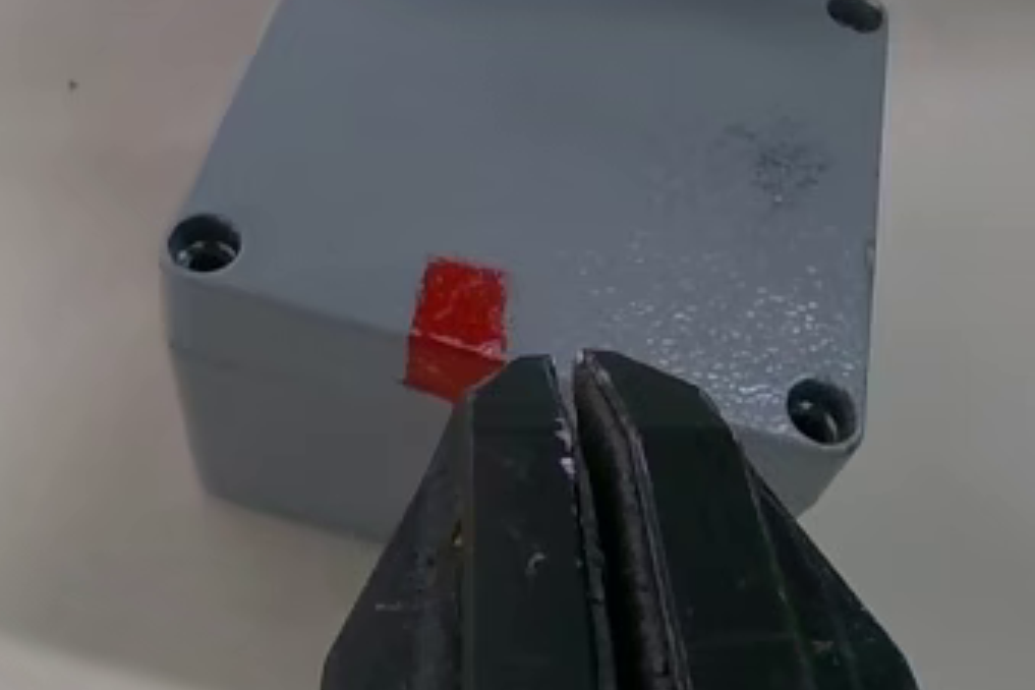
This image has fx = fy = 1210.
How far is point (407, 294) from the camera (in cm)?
12.5
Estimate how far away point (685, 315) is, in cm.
12.3
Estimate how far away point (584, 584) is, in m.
0.07
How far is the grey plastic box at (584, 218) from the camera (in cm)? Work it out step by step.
True size ≈ 7.3 cm
Edge pixels: (194, 195), (874, 236)
Size in the image = √((874 − 194)² + (236 − 195)²) = 681 px
Distance = focal length × true size ÷ size in the image = 1210 × 7.3 ÷ 681 = 13.0 cm
